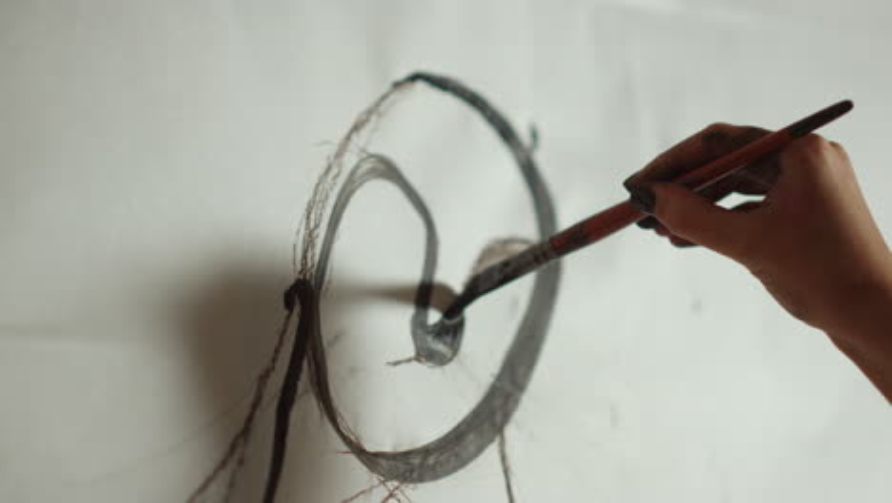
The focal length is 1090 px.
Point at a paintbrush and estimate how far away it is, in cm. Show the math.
Location: (629, 210)
Opposite edges: (443, 313), (851, 103)
Size in the image = sqrt((851 - 443)^2 + (313 - 103)^2) = 459 px
Real size ≈ 24.0 cm
Distance = focal length * real size / size in the image = 1090 * 24.0 / 459 = 57.0 cm
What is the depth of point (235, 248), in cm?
55.7
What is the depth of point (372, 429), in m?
0.578
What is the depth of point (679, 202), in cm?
51.6
